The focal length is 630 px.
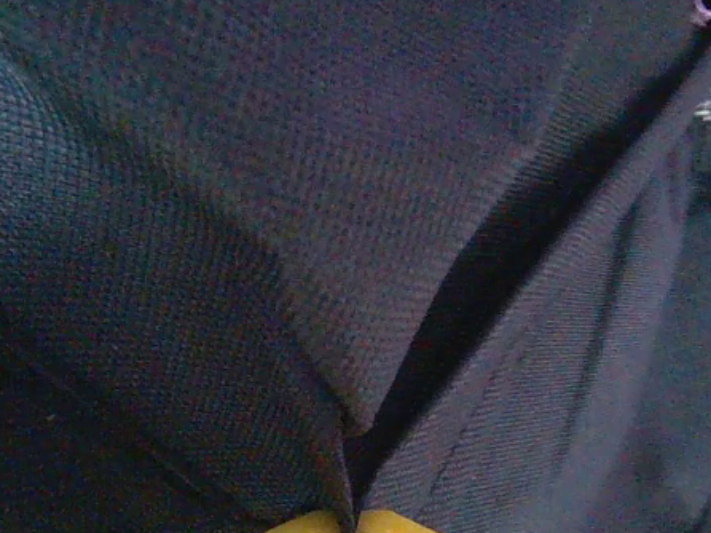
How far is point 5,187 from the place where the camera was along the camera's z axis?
80 mm

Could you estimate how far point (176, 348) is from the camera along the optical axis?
0.090 meters

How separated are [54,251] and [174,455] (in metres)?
0.036

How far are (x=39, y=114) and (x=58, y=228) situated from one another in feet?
0.049

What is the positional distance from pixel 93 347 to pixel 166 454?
0.021 meters

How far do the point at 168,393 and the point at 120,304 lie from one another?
0.015 m

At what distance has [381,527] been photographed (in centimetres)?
8.1

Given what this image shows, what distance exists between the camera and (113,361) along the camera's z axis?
90mm

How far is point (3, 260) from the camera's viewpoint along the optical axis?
0.083 meters

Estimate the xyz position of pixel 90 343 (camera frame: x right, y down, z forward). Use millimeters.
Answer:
(-38, 11, 89)

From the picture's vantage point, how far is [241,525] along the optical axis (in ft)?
0.325

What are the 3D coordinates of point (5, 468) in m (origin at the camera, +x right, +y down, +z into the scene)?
(-0.051, 0.029, 0.087)

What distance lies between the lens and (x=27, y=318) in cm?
8.6

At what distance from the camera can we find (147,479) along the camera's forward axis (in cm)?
9.5

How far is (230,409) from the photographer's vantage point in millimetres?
92

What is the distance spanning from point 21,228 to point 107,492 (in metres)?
0.041

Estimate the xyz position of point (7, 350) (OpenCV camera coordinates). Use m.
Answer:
(-0.050, 0.012, 0.087)
